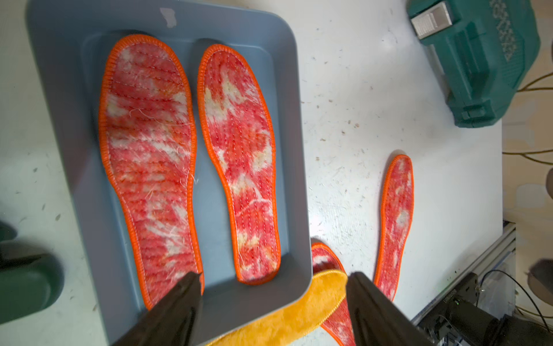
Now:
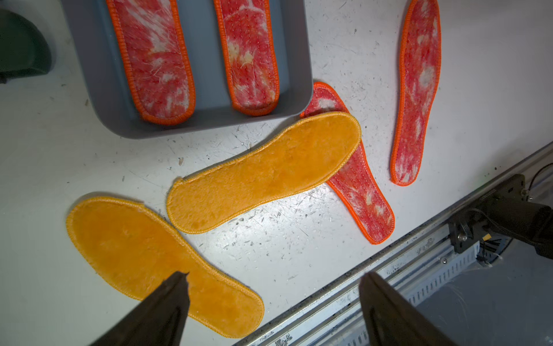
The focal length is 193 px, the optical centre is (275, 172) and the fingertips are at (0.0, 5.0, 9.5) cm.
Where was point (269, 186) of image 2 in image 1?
[267, 344]
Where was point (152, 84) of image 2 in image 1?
[164, 284]
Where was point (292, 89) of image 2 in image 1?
[291, 255]
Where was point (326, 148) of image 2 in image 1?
[319, 301]
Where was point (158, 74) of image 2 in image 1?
[170, 274]
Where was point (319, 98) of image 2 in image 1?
[314, 257]
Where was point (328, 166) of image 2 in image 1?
[321, 315]
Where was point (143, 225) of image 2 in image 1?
out of view
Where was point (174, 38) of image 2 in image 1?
[189, 241]
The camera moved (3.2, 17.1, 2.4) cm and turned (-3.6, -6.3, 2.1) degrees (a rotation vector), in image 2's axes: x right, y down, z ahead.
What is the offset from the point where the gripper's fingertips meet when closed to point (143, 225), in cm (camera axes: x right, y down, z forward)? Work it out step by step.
Same point in image 1: out of view, so can't triangulate
Depth ≈ 19.9 cm
Right of the camera ≈ -13.7 cm
Down from the camera ≈ 5.1 cm
Offset = (right, down, depth) - fingertips = (-13.7, 5.1, 19.9) - (0.0, 5.0, 9.5) = (-13.7, 0.1, 10.4) cm
Between the fingers? no
